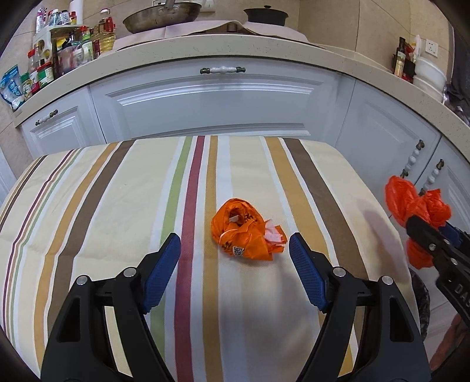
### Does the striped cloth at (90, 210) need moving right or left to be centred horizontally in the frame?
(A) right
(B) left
A

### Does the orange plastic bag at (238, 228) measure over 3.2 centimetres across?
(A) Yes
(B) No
A

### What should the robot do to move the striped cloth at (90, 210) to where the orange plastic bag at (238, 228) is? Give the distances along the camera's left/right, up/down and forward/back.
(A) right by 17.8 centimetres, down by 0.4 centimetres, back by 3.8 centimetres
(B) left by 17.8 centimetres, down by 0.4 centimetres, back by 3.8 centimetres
A

